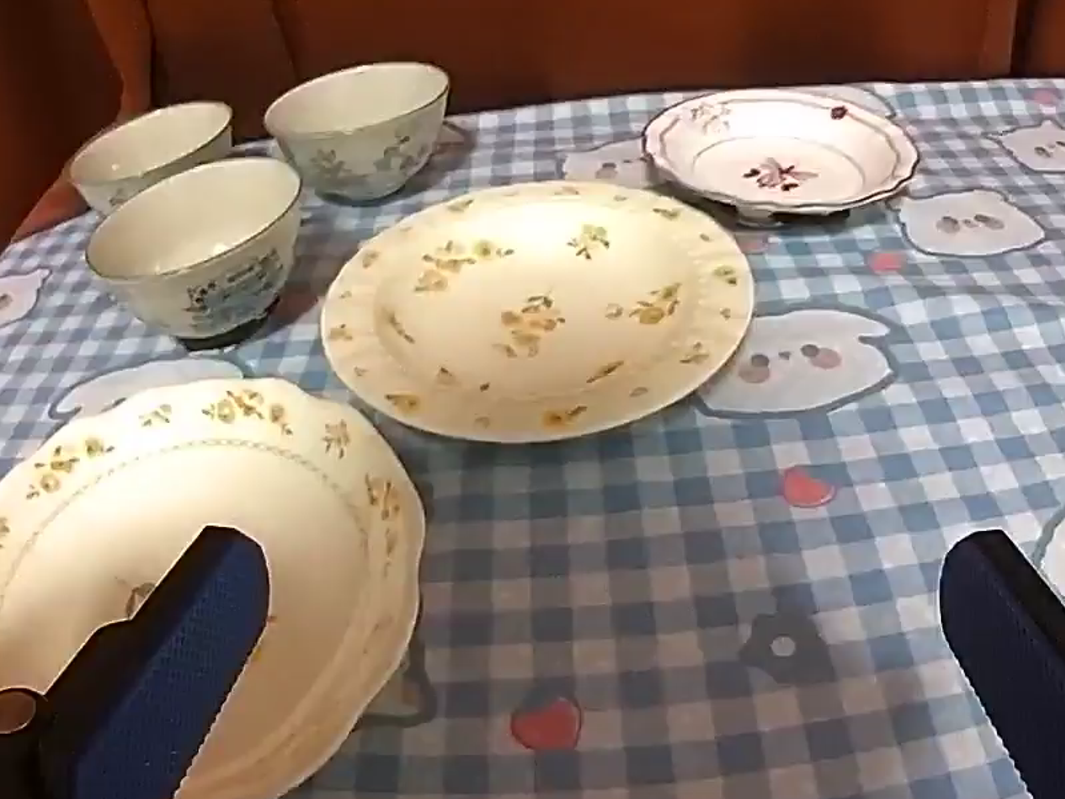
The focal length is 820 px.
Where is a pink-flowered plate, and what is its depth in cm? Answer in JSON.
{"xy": [759, 151], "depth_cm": 55.0}
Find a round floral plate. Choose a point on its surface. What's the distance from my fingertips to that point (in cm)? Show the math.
Where the fingertips would meet: at (608, 530), depth ≈ 12.9 cm
Round floral plate: at (523, 312), depth ≈ 41.7 cm
Forward = object depth - fingertip depth = 41.7 - 12.9 = 28.8 cm
Right of the fingertips ≈ -4.1 cm
Down from the fingertips ≈ -3.2 cm
Straight-line distance = sqrt(forward^2 + right^2 + down^2) = sqrt(28.8^2 + (-4.1)^2 + (-3.2)^2) = 29.3 cm
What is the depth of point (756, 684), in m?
0.25
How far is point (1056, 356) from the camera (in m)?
0.37
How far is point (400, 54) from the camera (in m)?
0.61
